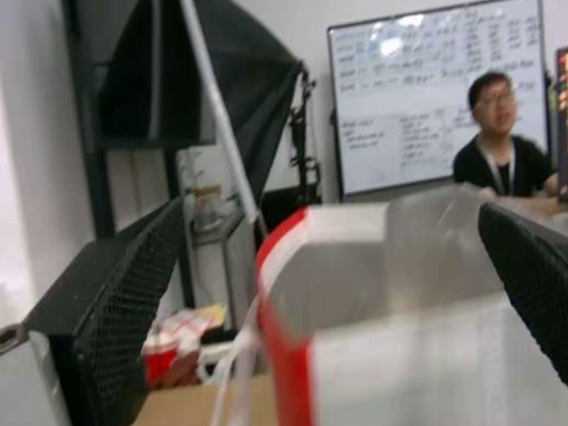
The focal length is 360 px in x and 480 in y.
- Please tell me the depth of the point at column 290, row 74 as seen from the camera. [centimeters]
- About 134.2 centimeters.
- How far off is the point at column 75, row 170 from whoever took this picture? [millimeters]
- Maybe 898 millimeters.
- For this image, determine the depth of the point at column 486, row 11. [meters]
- I'd say 2.285 meters.
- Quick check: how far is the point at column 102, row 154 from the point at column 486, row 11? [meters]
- Just about 2.490 meters.
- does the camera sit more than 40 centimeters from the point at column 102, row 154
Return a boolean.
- true
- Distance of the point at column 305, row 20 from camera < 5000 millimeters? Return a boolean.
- true
